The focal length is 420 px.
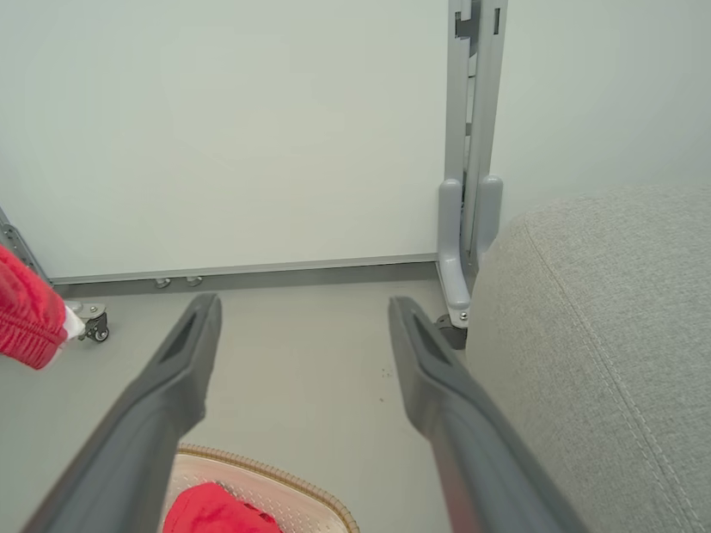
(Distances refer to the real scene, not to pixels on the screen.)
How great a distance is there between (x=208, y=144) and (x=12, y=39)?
38.3 cm

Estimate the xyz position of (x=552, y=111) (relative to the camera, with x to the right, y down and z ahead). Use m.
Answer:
(0.313, -0.250, 0.731)

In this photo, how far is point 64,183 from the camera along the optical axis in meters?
0.799

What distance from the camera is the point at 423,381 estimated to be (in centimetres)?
8.7

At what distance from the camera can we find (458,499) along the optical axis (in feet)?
0.234

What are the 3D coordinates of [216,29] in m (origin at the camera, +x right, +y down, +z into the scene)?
(-0.223, -0.383, 0.653)

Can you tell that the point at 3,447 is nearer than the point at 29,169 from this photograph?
Yes

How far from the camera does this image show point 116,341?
2.820 feet

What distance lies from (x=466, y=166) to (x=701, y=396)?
1.886 feet

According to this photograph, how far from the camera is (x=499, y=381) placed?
0.443 meters

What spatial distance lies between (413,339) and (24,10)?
891mm

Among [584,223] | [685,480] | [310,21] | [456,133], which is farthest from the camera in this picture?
[456,133]

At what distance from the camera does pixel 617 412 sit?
29.7cm

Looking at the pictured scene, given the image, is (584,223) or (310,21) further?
(310,21)

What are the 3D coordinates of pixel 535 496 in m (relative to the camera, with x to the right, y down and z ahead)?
(0.026, 0.034, 0.065)

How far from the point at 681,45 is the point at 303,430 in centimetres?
80.6

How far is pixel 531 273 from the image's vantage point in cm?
43.3

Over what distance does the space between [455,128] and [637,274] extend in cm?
45.8

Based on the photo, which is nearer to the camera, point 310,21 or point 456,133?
point 310,21

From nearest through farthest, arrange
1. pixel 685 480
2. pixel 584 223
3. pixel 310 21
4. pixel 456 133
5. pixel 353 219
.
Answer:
pixel 685 480, pixel 584 223, pixel 310 21, pixel 456 133, pixel 353 219

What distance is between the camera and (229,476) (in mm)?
479

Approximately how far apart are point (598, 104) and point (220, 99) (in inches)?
24.30

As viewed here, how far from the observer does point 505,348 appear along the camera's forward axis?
1.425ft
